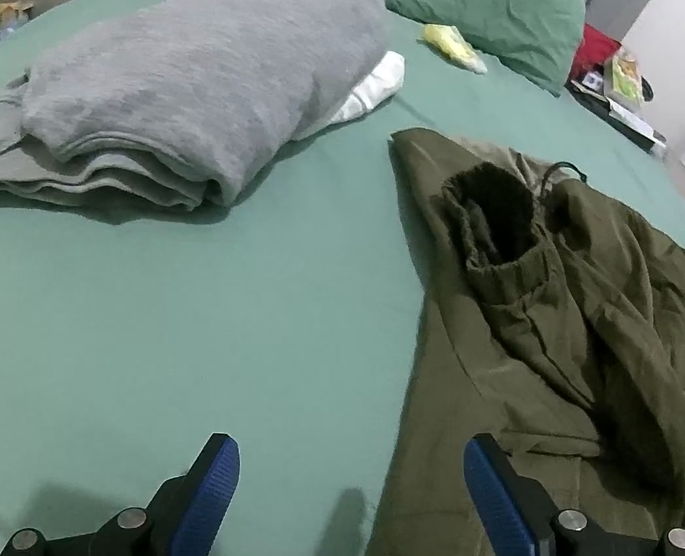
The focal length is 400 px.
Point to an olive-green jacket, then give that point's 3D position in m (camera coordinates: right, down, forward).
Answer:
[586, 374], at (0.157, 0.058, 0.220)

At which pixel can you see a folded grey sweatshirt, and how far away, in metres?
(186,94), 0.186 metres

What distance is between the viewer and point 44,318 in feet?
0.527

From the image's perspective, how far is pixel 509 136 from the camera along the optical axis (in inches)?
18.78

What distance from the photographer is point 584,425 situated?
205 millimetres

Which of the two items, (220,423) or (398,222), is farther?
(398,222)

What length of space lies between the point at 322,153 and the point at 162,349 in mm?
198

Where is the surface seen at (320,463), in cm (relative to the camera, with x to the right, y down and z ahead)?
(-1.0, 8.2, 16.5)

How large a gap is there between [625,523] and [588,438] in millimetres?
69

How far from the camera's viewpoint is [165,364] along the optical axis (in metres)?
0.171

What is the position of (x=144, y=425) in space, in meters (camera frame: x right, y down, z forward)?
(-0.086, 0.061, 0.150)

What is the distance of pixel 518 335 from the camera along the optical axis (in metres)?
0.216

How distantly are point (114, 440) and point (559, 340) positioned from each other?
0.828ft

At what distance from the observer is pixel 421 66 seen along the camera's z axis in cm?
53.9

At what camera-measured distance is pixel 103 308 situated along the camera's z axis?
6.92 inches

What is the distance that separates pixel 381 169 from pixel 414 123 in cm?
11.7

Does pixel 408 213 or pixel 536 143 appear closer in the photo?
pixel 408 213

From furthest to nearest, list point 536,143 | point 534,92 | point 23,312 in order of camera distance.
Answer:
point 534,92, point 536,143, point 23,312

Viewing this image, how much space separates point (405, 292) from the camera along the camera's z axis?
243 millimetres

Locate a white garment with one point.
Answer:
(377, 86)

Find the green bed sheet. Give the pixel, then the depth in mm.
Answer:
(128, 329), 174 mm
